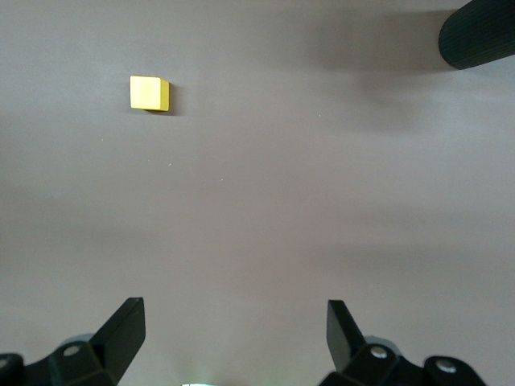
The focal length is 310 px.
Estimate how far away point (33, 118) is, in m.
0.563
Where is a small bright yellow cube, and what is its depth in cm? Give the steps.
Pixel: (149, 90)
Edges: (130, 93), (169, 93)
Size in pixels = 169 - 130 = 39 px
Physical size ≈ 6.2 cm
Depth = focal length · physical size / size in pixels = 310 · 6.2 / 39 = 49.3 cm
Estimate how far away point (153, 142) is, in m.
0.565
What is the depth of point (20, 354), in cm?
65.9
